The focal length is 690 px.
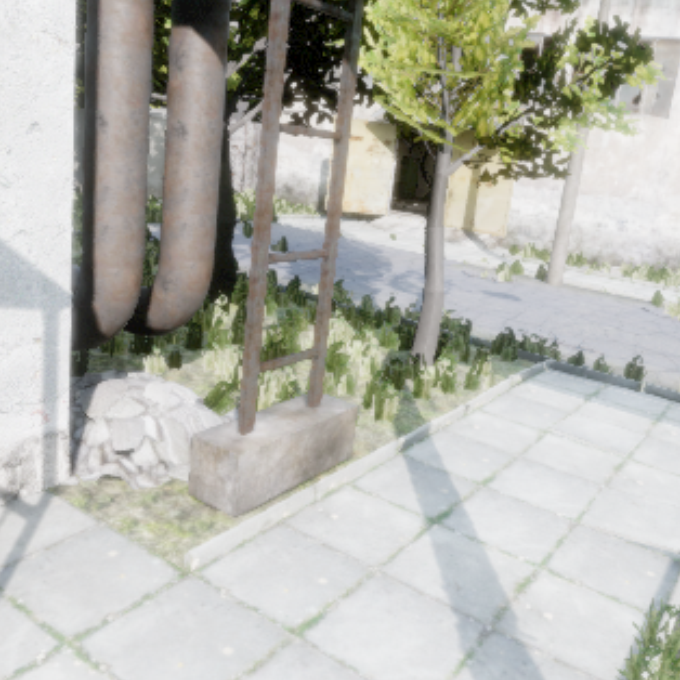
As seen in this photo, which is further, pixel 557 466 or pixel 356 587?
pixel 557 466

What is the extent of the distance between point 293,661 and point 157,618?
0.99 m

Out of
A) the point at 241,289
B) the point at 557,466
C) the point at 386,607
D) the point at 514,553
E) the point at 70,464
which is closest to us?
the point at 386,607

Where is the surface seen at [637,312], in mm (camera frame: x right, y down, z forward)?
(7562, -695, 17087)

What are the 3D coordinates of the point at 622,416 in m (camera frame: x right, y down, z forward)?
(3.99, 1.07, 9.56)

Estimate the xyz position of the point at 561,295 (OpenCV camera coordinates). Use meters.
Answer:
(6.00, -1.21, 18.26)

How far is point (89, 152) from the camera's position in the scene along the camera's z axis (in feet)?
21.5

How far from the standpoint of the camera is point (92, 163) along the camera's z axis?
655 centimetres

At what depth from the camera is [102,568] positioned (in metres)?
5.26

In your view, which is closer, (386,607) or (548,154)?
(386,607)

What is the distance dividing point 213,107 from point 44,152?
2.23 m

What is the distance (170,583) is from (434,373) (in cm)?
560

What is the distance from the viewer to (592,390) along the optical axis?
10.5 m

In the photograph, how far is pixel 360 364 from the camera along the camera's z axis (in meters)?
10.0

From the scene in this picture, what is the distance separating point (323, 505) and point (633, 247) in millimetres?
21344

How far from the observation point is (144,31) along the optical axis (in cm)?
634

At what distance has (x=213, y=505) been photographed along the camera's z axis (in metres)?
6.19

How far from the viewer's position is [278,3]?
5307 mm

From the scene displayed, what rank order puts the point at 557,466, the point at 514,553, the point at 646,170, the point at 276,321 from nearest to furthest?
the point at 514,553
the point at 557,466
the point at 276,321
the point at 646,170

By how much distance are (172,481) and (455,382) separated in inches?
177

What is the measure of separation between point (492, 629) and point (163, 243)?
199 inches

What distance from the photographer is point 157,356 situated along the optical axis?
30.7 ft

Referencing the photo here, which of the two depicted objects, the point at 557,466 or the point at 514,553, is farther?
the point at 557,466
